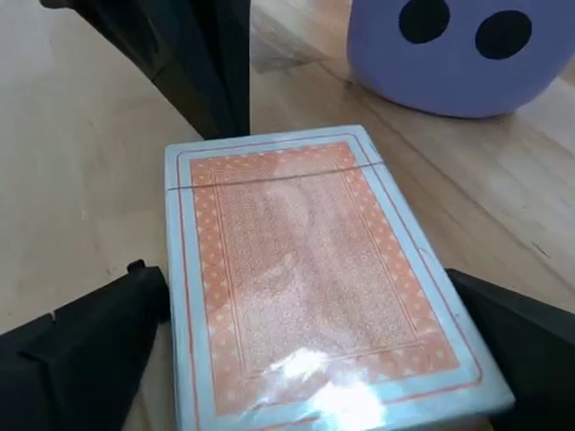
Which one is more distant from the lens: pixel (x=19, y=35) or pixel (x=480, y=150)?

pixel (x=19, y=35)

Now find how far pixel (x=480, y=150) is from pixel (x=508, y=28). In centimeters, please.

4.0 cm

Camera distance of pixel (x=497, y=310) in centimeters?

8.5 cm

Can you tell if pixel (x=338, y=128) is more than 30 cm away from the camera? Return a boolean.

false

